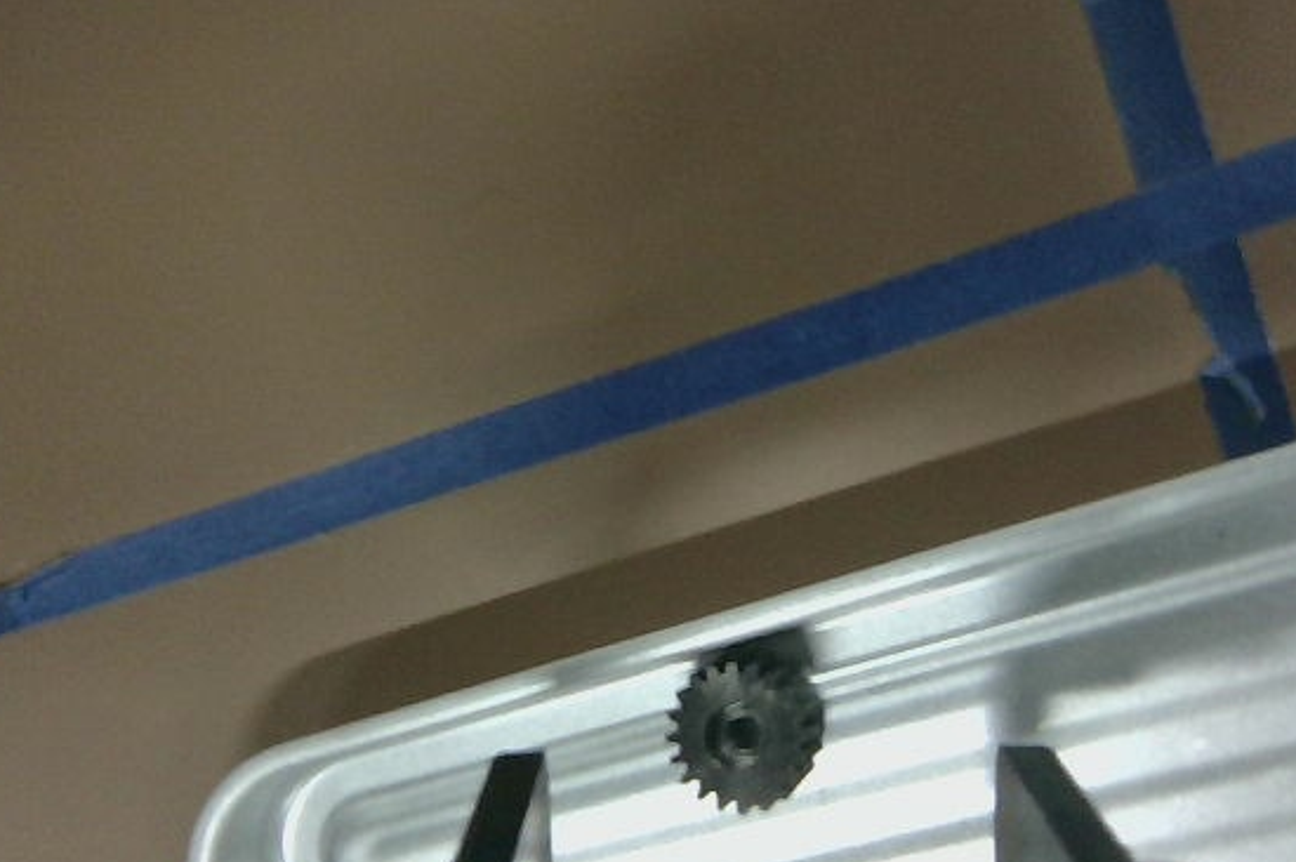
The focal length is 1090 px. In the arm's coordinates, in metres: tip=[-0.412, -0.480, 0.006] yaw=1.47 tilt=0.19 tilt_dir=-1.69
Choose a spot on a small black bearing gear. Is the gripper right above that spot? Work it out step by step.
Small black bearing gear: pixel (748, 719)
Where the gripper would land: (771, 809)
Error right in the picture ≈ -0.003 m
Error up in the picture ≈ 0.014 m
Picture right, in the arm's axes = (cos(yaw), sin(yaw)) = (cos(1.47), sin(1.47)) = (0.101, 0.995)
Picture up, in the arm's axes = (-sin(yaw), cos(yaw)) = (-0.995, 0.101)
Move = error right · picture right + error up · picture up = -0.003 · (0.101, 0.995) + 0.014 · (-0.995, 0.101) = (-0.014, -0.002) m
Goal = tip + move = (-0.412, -0.480) + (-0.014, -0.002) = (-0.426, -0.482) m
Length of the move = √((-0.014)² + (-0.002)²) = 0.014 m
Lined up (within 0.02 m)? 0.014 < 0.02, so yes
